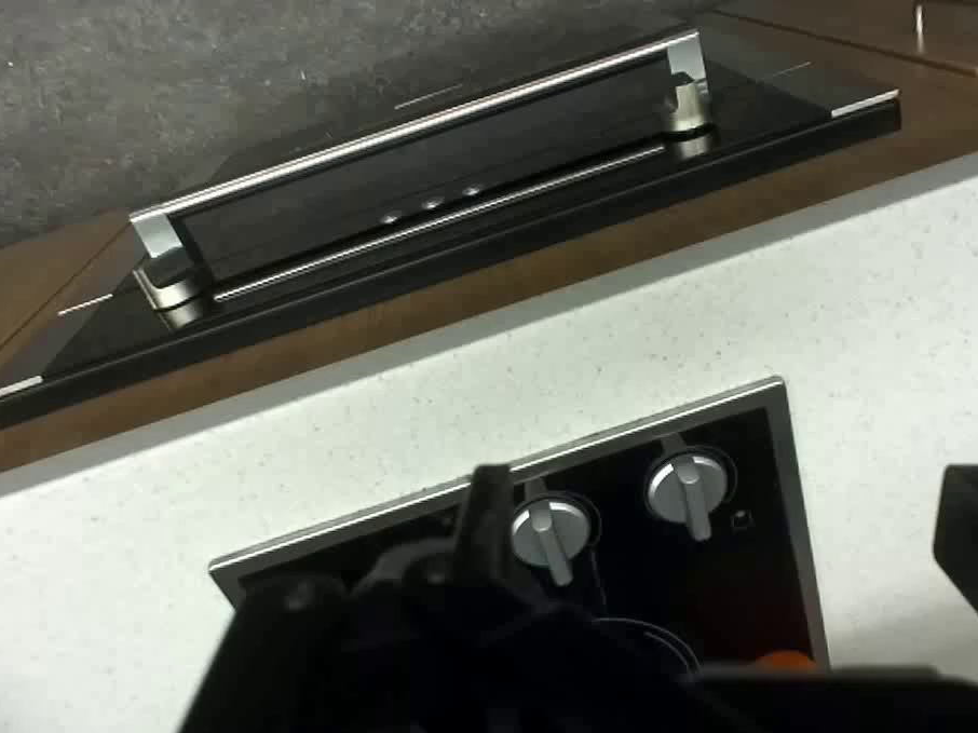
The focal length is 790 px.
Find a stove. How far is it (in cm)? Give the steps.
Position in the image: (337, 219)
Opposite edges: (60, 310), (806, 61)
Span in the image = sqrt((806 - 60)**2 + (310 - 61)**2) = 786 px
True span ~ 58.4 cm
Depth = focal length * true span / span in the image = 790 * 58.4 / 786 = 58.7 cm
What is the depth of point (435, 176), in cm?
57.9
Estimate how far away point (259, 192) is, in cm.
57.2
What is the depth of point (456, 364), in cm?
36.2
